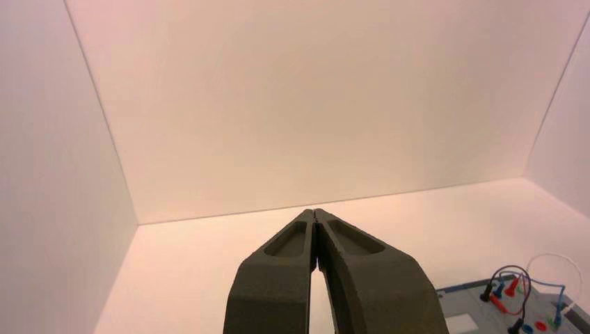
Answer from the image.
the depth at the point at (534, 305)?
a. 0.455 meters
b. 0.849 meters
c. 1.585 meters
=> a
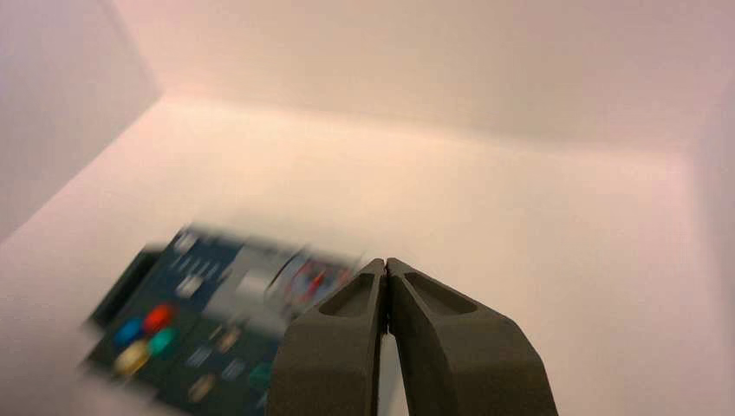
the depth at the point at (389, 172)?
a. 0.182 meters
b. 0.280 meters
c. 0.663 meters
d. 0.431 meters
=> c
